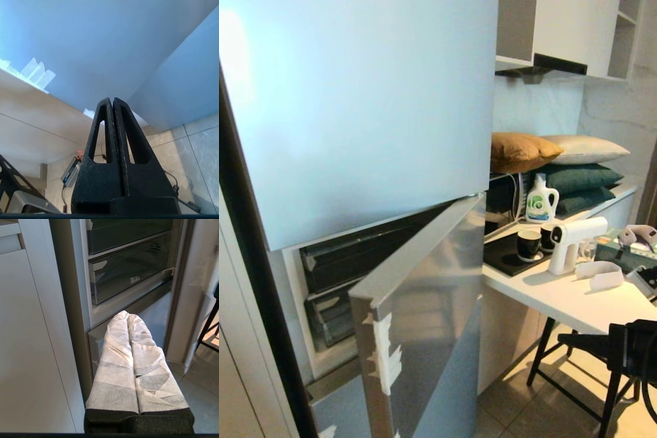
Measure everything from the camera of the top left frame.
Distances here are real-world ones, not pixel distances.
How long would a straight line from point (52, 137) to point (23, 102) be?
38.0 centimetres
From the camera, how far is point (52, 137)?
118.0 centimetres, roughly.
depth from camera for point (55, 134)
Estimated at 116.2 centimetres.
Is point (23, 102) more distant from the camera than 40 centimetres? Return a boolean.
True
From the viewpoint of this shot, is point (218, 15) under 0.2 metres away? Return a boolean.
False
